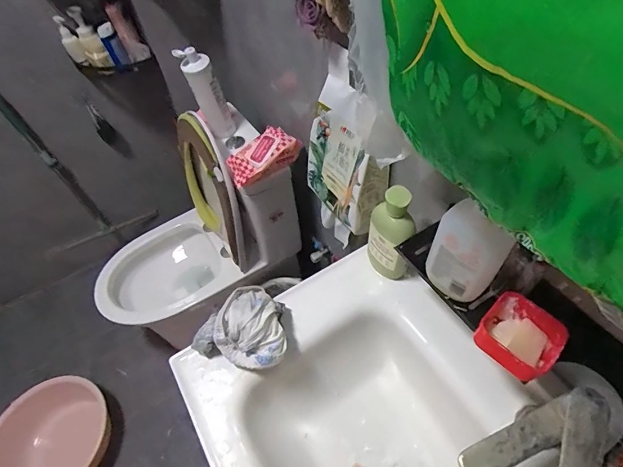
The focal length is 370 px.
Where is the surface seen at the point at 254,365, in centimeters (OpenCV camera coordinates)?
(-9.2, 21.1, 59.0)

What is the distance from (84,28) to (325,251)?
1.006 meters

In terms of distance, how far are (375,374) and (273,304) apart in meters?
0.259

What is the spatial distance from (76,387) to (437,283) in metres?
1.402

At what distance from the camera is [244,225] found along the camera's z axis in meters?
1.076

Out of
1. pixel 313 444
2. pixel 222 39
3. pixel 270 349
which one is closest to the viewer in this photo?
pixel 270 349

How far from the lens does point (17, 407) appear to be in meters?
1.245

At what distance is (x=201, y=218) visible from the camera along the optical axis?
1364 millimetres

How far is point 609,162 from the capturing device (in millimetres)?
179

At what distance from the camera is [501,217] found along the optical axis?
11.08 inches

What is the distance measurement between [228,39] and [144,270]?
2.735ft

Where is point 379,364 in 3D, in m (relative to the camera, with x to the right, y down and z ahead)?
(0.133, 0.258, 0.720)

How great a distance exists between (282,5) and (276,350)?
0.826 meters

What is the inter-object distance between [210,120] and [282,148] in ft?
0.845

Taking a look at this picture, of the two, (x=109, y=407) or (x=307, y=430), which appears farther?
(x=109, y=407)

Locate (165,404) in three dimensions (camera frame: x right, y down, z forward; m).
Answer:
(-0.557, 0.653, 1.410)

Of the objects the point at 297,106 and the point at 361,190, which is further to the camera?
the point at 297,106

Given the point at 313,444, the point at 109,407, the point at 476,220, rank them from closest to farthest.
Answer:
the point at 476,220
the point at 313,444
the point at 109,407

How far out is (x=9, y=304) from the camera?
4.930 ft

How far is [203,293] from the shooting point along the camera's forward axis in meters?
1.195

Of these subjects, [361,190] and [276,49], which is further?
[276,49]

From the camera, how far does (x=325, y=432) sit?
687mm

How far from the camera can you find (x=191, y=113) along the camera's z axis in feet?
3.302
